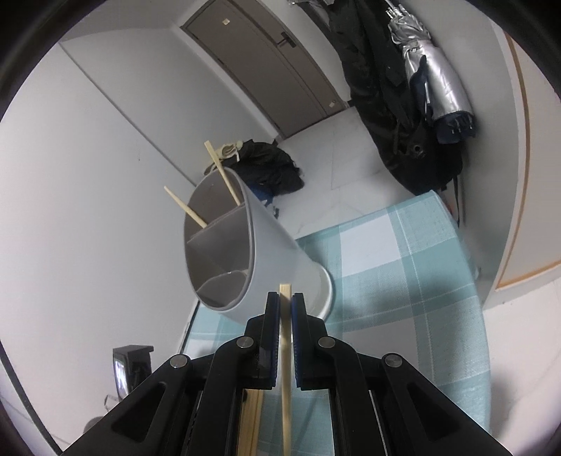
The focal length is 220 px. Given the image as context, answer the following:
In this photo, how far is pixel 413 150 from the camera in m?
0.29

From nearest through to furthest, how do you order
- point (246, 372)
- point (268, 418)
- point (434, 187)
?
point (246, 372) → point (268, 418) → point (434, 187)

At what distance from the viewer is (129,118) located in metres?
0.94

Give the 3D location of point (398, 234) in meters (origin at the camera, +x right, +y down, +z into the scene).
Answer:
(0.135, -0.011, 0.236)

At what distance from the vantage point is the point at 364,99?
0.947 ft

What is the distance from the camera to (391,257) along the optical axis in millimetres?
225

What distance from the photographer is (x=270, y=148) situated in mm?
1249

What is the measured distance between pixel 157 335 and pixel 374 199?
1.25 meters

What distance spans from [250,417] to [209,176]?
0.28m

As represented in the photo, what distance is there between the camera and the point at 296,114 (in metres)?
2.15

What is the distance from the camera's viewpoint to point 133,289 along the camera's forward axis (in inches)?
33.61

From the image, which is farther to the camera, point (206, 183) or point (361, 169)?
point (361, 169)

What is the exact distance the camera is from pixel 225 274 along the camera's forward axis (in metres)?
0.19

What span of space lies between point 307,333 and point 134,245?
45.05 inches

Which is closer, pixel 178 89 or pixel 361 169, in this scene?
pixel 361 169

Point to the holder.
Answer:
[245, 259]

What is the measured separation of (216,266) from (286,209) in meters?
1.11

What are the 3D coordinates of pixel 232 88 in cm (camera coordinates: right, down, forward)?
(-60.4, -173.0, 192.4)
